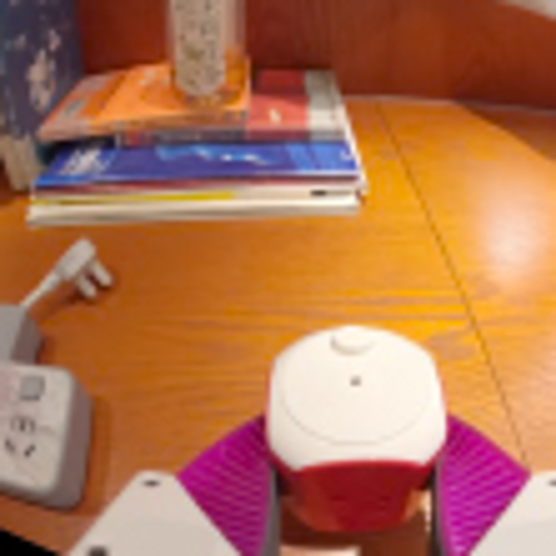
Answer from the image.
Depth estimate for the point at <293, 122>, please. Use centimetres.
37.3 centimetres or so.
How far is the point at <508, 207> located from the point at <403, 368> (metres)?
It comes to 0.299 metres.
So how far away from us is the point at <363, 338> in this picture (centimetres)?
About 12.8 centimetres.
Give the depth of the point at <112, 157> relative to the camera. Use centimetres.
It's 36.7 centimetres away.
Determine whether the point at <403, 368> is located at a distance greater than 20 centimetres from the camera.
no
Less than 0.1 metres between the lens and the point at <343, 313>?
no
